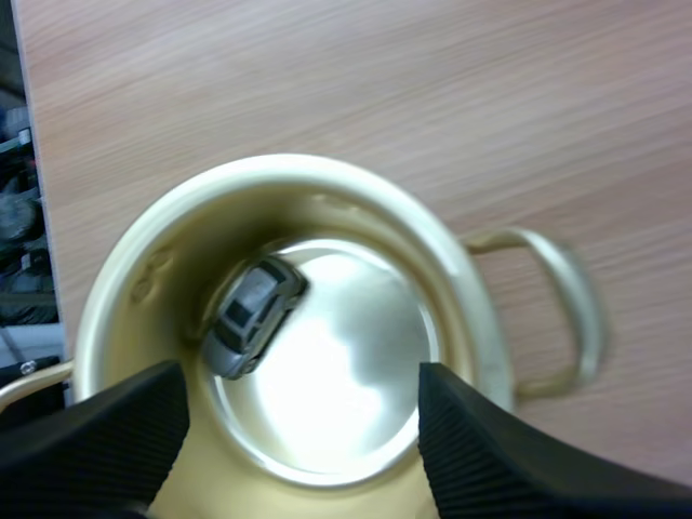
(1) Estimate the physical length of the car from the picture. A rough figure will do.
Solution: Roughly 7 centimeters.
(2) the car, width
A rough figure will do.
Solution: Roughly 3 centimeters.
